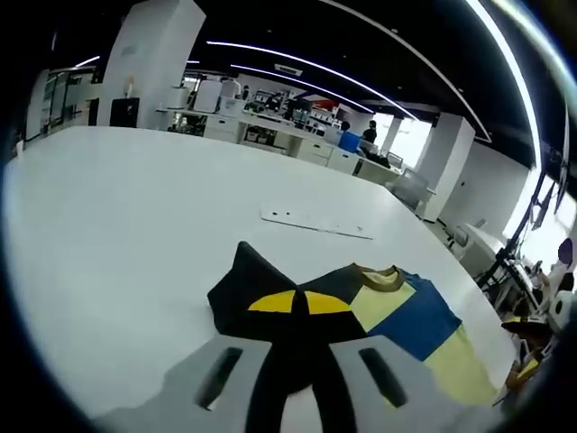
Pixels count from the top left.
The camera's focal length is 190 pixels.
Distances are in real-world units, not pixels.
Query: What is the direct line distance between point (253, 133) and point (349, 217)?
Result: 4.33 m.
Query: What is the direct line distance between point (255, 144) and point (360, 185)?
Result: 3.64 m.
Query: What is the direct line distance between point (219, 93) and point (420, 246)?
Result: 2.20 m.
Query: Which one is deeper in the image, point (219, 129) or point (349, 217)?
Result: Point (219, 129).
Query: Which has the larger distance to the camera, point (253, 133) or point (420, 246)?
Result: Point (253, 133).
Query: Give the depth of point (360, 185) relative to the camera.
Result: 0.91 m.
